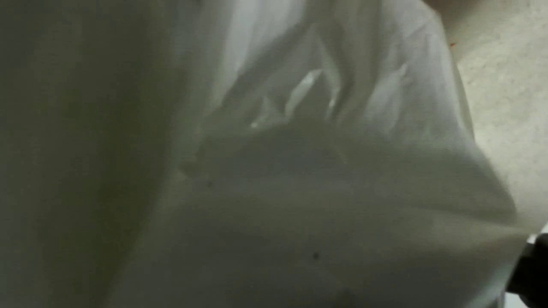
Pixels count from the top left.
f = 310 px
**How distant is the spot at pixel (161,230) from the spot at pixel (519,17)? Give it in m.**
I'd say 0.154 meters.

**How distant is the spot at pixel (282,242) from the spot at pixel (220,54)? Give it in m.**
I'd say 0.078 meters.

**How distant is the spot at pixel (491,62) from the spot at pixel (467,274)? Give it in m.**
I'd say 0.083 meters.

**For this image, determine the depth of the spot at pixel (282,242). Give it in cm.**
Depth: 9.8 centimeters.

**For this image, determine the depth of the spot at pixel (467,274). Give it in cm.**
Roughly 8.5 centimeters from the viewpoint.

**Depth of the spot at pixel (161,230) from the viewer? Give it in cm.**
10.9 centimeters from the camera.

